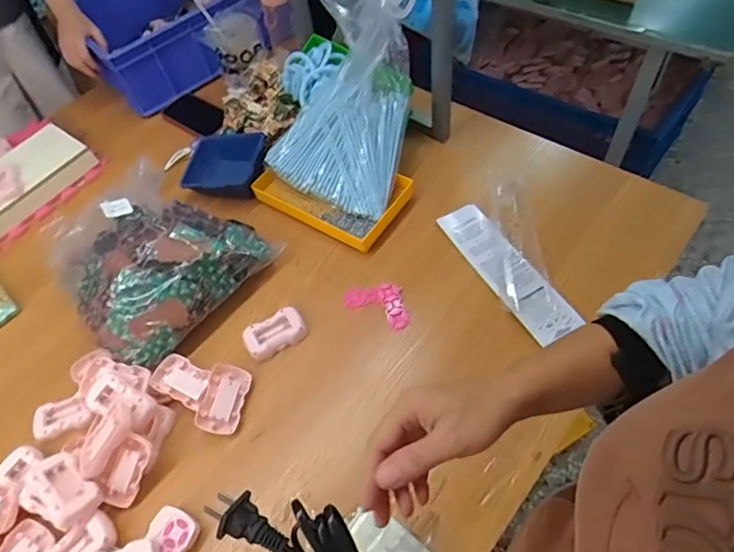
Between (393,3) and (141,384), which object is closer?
(141,384)

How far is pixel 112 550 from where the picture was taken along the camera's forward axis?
1.805 ft

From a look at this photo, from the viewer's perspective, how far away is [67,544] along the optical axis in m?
0.56

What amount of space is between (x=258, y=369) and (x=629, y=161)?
5.613 feet

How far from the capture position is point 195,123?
3.297 ft

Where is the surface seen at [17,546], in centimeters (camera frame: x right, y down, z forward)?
(-41.3, 31.9, 57.3)

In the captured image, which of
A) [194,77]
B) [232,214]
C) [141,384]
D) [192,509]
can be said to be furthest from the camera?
[194,77]

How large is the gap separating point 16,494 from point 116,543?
15.1 centimetres

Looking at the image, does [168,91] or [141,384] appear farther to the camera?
[168,91]

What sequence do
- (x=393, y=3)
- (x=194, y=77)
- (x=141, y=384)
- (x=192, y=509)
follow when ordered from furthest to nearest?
1. (x=194, y=77)
2. (x=393, y=3)
3. (x=141, y=384)
4. (x=192, y=509)

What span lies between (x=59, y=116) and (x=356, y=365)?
2.901 feet

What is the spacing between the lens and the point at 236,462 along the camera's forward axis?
624mm

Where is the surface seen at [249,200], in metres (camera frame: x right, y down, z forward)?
(-0.210, -0.135, 0.866)

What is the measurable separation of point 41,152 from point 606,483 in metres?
1.05

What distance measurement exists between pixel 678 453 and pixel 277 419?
51.7 centimetres

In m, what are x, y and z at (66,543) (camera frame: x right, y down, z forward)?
(-0.346, 0.307, 0.559)

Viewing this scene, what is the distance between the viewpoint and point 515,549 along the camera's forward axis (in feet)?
1.47

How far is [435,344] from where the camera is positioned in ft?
2.27

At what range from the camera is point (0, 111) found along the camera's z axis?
1.31 meters

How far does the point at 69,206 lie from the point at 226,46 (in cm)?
41.4

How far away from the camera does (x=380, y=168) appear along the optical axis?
0.78 m

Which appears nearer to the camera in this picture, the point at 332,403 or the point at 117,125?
the point at 332,403

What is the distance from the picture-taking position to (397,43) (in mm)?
800
